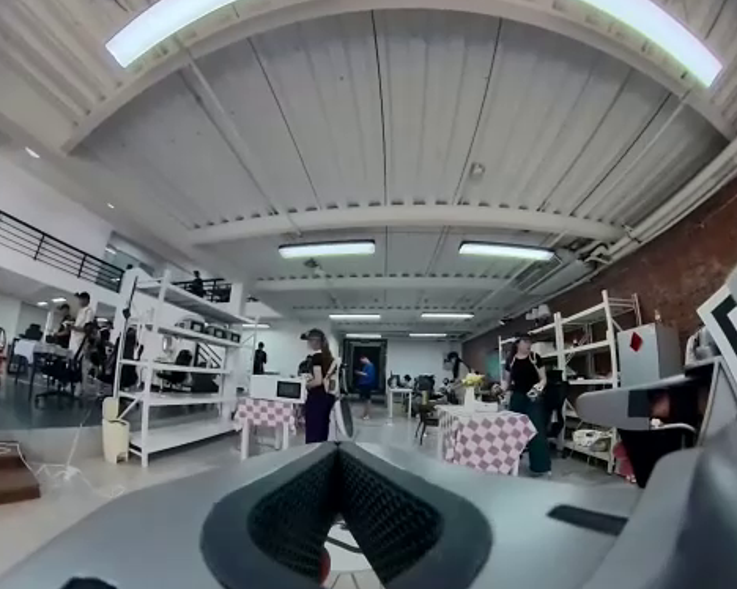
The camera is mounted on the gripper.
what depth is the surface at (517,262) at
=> Roughly 3.70 m.
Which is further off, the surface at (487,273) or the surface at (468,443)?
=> The surface at (487,273).
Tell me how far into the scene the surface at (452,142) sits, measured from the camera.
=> Roughly 1.82 m.
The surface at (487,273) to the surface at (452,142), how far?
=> Roughly 2.87 m.
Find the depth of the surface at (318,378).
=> Roughly 2.25 m.
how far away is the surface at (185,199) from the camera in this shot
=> Roughly 2.22 m.
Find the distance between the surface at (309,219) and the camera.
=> Roughly 2.59 m.
